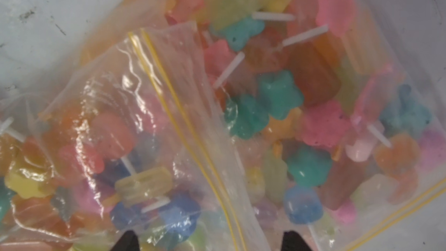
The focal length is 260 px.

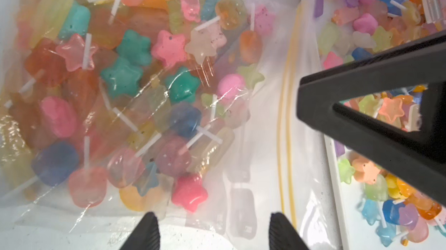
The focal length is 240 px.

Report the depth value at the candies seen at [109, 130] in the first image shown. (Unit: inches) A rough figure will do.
5 inches
